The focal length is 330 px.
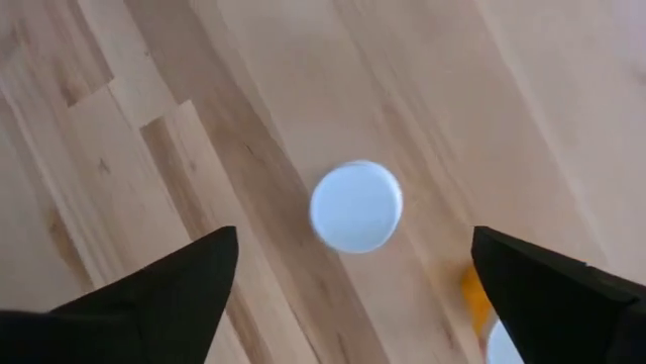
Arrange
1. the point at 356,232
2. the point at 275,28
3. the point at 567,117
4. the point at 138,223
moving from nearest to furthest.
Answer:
the point at 356,232, the point at 567,117, the point at 275,28, the point at 138,223

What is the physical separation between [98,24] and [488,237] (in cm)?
27.5

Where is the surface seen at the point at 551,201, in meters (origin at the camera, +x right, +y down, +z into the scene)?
(0.126, 0.010, 0.181)

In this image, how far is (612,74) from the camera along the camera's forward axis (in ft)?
0.57

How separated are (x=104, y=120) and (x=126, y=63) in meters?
0.04

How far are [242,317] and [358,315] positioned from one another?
0.08 m

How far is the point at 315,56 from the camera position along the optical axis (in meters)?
0.20

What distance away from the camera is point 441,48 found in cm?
18.7

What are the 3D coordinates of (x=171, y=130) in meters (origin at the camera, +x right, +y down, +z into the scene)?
(-0.106, -0.035, 0.220)

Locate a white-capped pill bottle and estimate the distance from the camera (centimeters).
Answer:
(355, 205), 13.1 centimeters

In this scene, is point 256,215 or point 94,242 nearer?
point 256,215

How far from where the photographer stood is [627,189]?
0.17m

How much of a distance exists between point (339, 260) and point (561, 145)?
0.468 feet

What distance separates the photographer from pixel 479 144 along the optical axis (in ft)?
0.61

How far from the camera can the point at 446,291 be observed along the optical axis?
0.637 feet

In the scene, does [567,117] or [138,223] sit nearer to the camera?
[567,117]

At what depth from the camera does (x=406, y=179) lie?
0.20m

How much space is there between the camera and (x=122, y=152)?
0.23 meters
